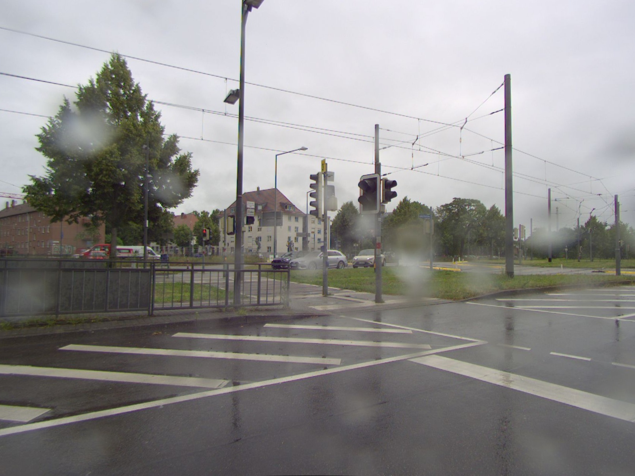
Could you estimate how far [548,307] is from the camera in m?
8.93

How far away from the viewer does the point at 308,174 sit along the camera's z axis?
12.2 m

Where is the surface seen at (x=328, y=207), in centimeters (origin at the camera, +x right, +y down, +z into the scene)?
(35, -93, 1242)

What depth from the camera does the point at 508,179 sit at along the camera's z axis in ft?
55.6

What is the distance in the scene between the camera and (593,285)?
13.6 meters

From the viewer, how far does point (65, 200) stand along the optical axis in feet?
87.4

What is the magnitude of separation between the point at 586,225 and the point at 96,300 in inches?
3326

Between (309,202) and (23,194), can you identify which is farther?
(23,194)

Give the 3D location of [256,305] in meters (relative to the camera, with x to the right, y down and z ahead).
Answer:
(-1.29, 1.38, 8.27)

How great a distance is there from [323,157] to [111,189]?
21.9 m

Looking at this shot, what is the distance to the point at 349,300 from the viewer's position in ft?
32.3

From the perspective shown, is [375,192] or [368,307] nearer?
[368,307]

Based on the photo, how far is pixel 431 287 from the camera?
1168 centimetres

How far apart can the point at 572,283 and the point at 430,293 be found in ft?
19.5

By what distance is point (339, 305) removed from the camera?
8.98 m

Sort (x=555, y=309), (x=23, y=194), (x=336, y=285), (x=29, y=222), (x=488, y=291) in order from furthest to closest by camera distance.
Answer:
(x=29, y=222)
(x=23, y=194)
(x=336, y=285)
(x=488, y=291)
(x=555, y=309)

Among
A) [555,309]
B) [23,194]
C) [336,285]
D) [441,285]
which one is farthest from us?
[23,194]

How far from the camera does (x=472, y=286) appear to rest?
11.3m

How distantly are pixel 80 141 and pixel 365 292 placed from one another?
23673 millimetres

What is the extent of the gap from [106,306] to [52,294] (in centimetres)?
80

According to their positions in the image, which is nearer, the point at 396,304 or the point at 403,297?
the point at 396,304

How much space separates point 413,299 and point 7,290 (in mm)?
8453

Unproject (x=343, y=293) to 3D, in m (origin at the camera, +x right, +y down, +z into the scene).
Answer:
(0.76, 1.58, 11.48)
